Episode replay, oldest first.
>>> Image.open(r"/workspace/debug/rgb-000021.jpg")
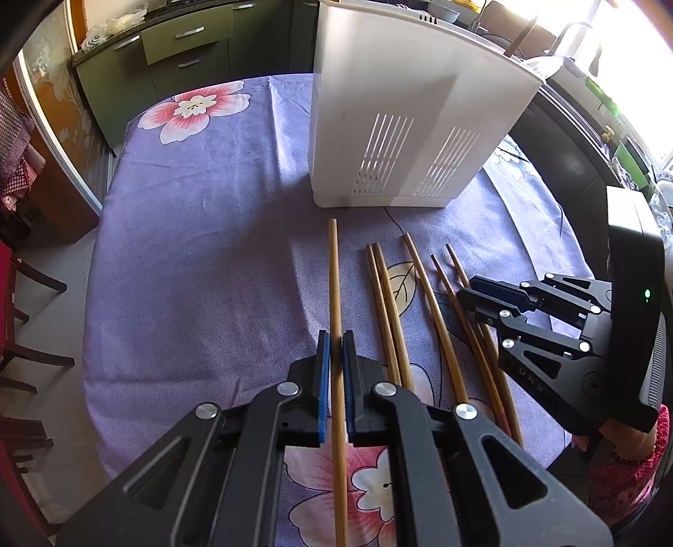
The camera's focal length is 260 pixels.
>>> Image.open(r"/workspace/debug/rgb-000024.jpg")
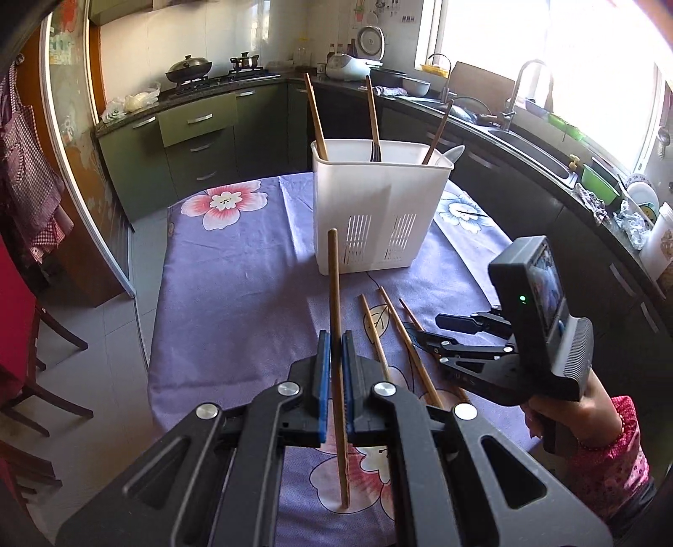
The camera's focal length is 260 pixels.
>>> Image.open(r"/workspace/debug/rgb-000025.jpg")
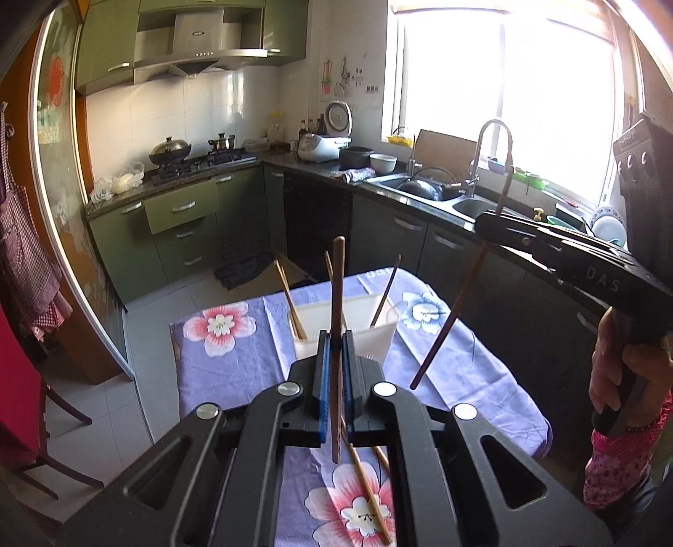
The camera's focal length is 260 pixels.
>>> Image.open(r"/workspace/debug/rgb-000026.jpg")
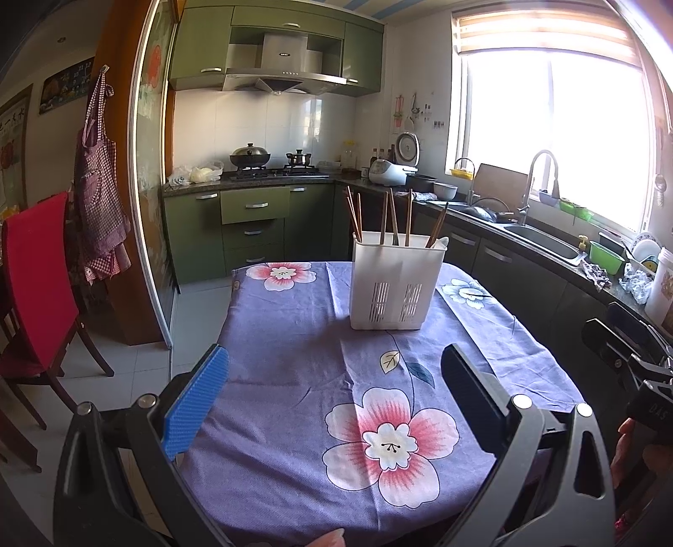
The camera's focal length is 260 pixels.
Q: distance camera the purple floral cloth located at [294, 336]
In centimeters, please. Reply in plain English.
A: The scene depth at the purple floral cloth located at [294, 336] is 41.3 cm.
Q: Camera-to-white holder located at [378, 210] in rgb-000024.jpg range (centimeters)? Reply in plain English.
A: The white holder located at [378, 210] in rgb-000024.jpg appears at a camera distance of 26.1 cm.
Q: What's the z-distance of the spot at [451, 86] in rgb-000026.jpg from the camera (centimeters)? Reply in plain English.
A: The spot at [451, 86] in rgb-000026.jpg has a depth from the camera of 133.5 cm.
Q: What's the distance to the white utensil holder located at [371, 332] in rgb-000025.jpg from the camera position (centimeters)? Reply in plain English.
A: The distance from the camera to the white utensil holder located at [371, 332] in rgb-000025.jpg is 32.7 cm.
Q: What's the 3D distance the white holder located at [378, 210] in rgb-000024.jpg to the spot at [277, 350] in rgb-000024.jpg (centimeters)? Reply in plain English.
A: The spot at [277, 350] in rgb-000024.jpg lies at a distance from the white holder located at [378, 210] in rgb-000024.jpg of about 18.1 cm.
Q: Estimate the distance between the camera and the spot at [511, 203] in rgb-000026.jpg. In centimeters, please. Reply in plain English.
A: Relative to the camera, the spot at [511, 203] in rgb-000026.jpg sits at a depth of 115.6 cm.
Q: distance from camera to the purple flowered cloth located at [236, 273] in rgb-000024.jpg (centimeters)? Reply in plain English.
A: Judging by eye, the purple flowered cloth located at [236, 273] in rgb-000024.jpg is 32.5 cm from the camera.
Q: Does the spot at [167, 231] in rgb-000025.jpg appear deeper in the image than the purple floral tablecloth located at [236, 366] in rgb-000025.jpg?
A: yes
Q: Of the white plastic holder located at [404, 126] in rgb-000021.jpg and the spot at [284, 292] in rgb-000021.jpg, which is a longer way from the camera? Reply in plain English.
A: Of the white plastic holder located at [404, 126] in rgb-000021.jpg and the spot at [284, 292] in rgb-000021.jpg, the one with the larger depth is the spot at [284, 292] in rgb-000021.jpg.
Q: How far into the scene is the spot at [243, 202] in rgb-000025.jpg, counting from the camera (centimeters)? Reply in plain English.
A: The photo places the spot at [243, 202] in rgb-000025.jpg at a depth of 171.2 cm.
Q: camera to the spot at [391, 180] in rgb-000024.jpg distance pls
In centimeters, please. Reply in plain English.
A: The camera is separated from the spot at [391, 180] in rgb-000024.jpg by 23.3 cm.
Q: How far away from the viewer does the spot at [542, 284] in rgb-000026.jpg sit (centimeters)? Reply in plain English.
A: The depth of the spot at [542, 284] in rgb-000026.jpg is 67.6 cm.
